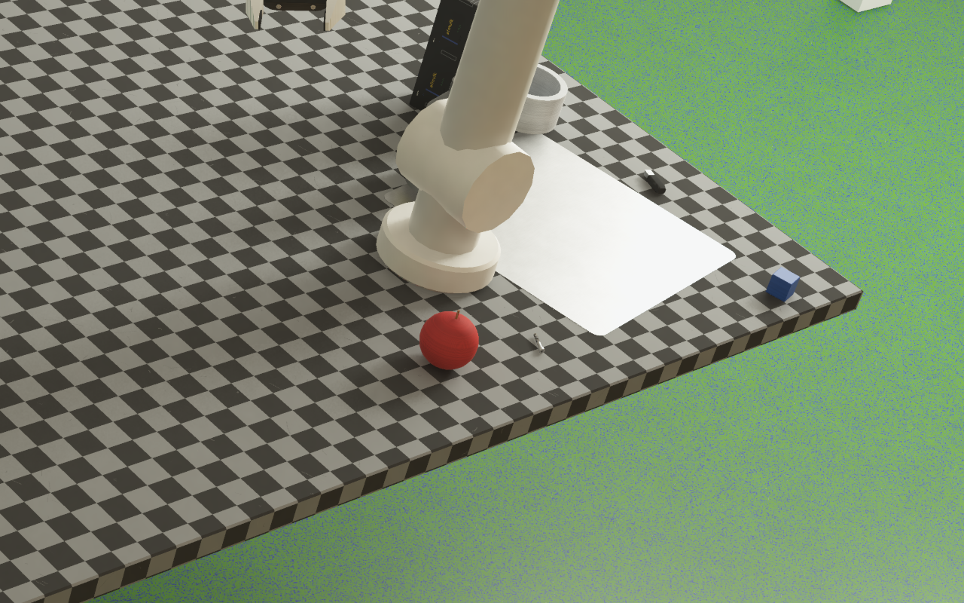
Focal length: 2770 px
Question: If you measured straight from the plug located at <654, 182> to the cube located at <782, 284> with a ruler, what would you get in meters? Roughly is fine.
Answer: 0.2 meters

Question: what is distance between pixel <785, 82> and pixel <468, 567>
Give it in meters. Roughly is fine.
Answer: 1.7 meters

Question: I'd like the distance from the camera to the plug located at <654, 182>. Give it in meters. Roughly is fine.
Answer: 3.3 meters

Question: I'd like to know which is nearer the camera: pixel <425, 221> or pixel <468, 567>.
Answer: Pixel <425, 221>

